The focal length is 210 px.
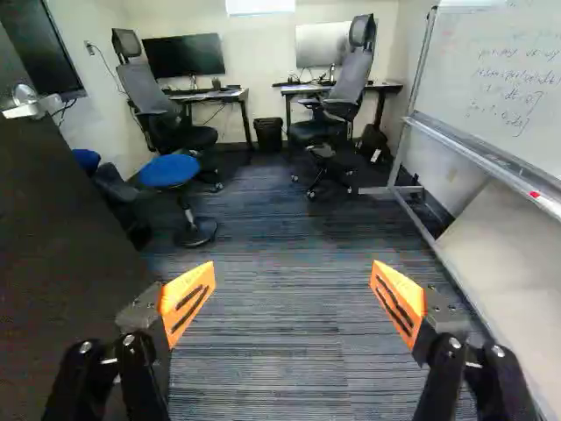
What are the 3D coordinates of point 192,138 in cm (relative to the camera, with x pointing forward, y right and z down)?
(175.2, -81.1, -68.5)

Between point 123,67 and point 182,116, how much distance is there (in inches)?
21.23

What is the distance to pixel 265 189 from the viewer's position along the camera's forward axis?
2012 mm

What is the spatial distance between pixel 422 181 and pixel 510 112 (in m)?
1.10

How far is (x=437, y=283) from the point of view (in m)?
1.12

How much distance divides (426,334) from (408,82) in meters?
2.53

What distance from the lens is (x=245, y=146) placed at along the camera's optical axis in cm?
295.8

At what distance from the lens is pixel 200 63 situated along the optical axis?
222.4 centimetres

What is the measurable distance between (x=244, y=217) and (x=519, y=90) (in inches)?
62.21

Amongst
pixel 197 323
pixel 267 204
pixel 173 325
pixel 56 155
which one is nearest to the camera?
pixel 173 325

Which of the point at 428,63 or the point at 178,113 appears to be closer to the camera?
the point at 428,63

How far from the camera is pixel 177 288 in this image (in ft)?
0.45

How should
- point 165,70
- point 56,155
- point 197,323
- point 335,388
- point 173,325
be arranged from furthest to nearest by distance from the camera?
1. point 165,70
2. point 197,323
3. point 335,388
4. point 56,155
5. point 173,325

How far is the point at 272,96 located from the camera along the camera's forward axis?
2.58 m

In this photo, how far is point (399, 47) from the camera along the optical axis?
2.09m

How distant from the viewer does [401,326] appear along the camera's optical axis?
13.4 centimetres

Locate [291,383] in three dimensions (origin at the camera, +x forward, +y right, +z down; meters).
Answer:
(0.815, 0.011, 0.648)

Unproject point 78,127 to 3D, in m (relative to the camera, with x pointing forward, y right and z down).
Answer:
(1.636, -1.694, -0.740)

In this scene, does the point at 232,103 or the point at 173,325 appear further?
the point at 232,103

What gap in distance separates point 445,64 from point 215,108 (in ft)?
8.26

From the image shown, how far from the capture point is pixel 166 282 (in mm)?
1206

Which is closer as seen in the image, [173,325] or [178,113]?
[173,325]

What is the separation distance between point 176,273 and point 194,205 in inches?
29.82
